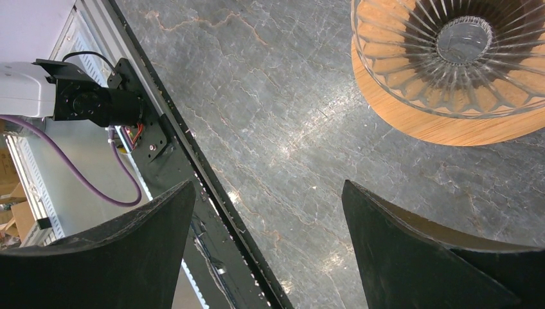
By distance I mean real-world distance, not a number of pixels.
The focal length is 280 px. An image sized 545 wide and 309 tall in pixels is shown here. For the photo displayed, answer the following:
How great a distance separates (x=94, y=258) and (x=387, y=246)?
0.283ft

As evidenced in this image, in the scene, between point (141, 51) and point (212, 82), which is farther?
point (141, 51)

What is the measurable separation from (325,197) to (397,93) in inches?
9.29

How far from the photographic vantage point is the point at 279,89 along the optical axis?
36.2 cm

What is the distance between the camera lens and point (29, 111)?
0.350m

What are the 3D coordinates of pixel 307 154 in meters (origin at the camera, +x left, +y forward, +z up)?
(-0.045, 0.349, 0.001)

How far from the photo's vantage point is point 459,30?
0.527 feet

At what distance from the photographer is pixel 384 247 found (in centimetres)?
9.6

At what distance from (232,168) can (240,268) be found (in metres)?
0.149

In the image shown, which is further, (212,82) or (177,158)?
(177,158)

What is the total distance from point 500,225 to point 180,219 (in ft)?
0.950

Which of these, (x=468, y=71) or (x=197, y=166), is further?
(x=197, y=166)

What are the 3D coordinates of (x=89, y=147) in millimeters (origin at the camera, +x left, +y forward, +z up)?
(395, 597, 16)

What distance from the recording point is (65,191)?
0.662 meters

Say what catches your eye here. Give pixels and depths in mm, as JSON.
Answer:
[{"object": "dripper", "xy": [450, 65], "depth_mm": 151}]

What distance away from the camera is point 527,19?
0.133 metres

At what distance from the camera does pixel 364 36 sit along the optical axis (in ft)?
0.543

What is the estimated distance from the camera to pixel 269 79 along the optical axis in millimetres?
369
